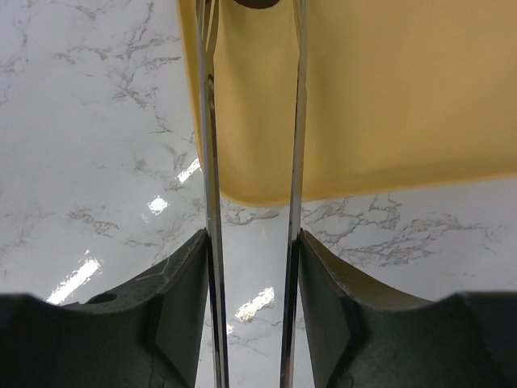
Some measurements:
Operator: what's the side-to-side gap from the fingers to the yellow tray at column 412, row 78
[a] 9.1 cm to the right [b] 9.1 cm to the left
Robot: a
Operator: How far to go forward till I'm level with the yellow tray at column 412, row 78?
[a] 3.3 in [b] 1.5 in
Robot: a
